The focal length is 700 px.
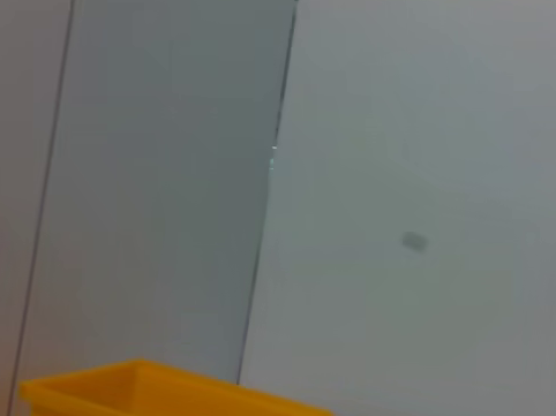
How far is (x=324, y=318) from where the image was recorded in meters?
0.921

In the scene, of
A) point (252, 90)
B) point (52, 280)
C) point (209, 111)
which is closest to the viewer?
point (52, 280)

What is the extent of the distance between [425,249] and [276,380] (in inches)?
10.31

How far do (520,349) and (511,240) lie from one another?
0.442ft

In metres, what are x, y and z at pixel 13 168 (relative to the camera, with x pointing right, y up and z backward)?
(-0.197, 0.029, -0.529)

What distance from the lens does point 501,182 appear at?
881 mm

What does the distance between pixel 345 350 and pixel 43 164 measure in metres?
0.499

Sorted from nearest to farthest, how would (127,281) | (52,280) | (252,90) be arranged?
(52,280), (127,281), (252,90)

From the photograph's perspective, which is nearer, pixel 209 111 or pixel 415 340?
pixel 209 111

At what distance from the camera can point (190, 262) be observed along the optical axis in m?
0.779

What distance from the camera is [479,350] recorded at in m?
0.873

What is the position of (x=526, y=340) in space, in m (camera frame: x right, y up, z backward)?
(0.304, -0.163, -0.861)

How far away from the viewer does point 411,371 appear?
35.07 inches

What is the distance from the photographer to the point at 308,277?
3.050 ft

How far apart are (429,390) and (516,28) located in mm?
468

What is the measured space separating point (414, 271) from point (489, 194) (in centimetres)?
13.5

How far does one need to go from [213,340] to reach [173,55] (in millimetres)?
351

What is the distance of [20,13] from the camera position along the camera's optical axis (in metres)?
0.517

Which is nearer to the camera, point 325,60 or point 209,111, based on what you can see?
point 209,111

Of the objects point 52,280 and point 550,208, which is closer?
point 52,280

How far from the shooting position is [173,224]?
0.736 metres

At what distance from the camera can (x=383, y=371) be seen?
899 millimetres

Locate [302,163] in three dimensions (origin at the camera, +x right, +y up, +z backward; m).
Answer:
(0.033, 0.060, -0.941)
